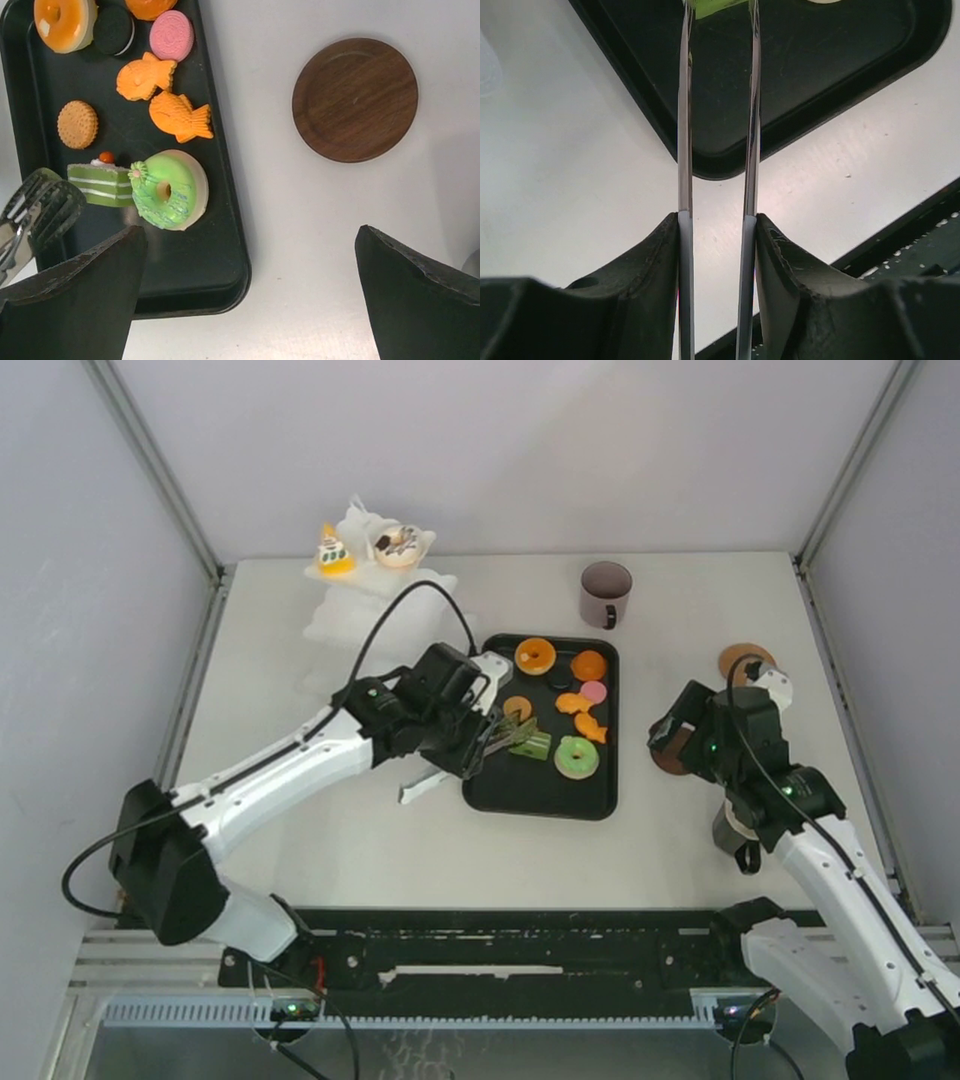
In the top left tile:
By how much does the camera's distance to the green cake slice near x=101, y=184 exceed its distance to the round wooden coaster near x=355, y=99? Report lengths in millimetres. Digits only.
74
Quick one: depth of the green doughnut near x=166, y=191? Report lengths in millimetres. Digits only.
316
Tell me the distance from the camera to the spot at pixel x=411, y=75. Report lengths in millimetres. Digits only.
248
Need depth of the spot at pixel x=285, y=11 from the camera. Report lengths in millimetres. Digits only.
292
